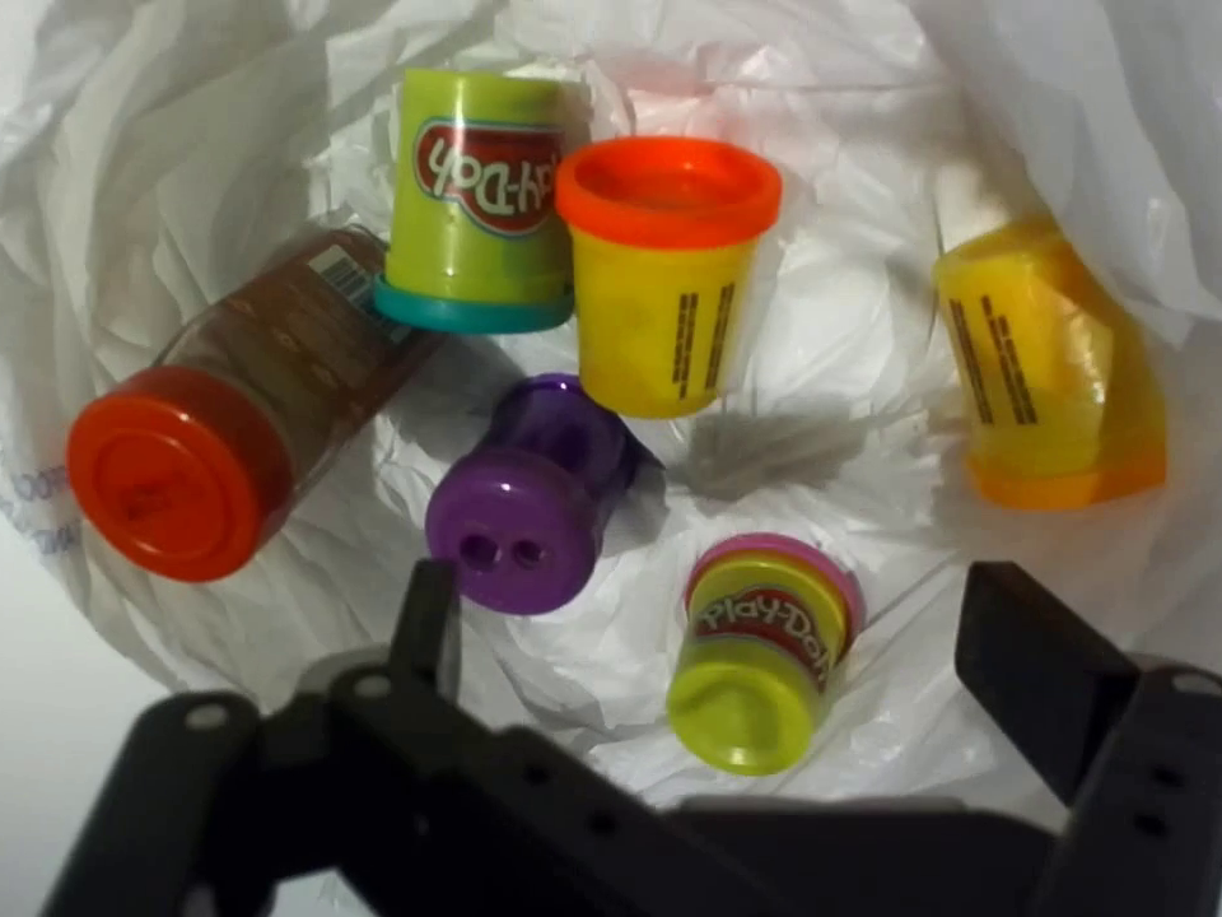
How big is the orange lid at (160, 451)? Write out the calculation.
Real size: about 4.1 cm
Opposite edges: (105, 396), (257, 548)
Size in the image = sqrt((257 - 105)^2 + (548 - 396)^2) = 215 px
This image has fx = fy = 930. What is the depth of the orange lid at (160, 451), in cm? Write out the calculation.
Depth = focal length * real size / size in the image = 930 * 4.1 / 215 = 17.7 cm
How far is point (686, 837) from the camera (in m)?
0.082
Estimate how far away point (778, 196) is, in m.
0.203
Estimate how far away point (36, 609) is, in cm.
38.9
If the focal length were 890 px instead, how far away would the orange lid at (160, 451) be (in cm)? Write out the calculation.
Depth = focal length * real size / size in the image = 890 * 4.1 / 215 = 17.0 cm
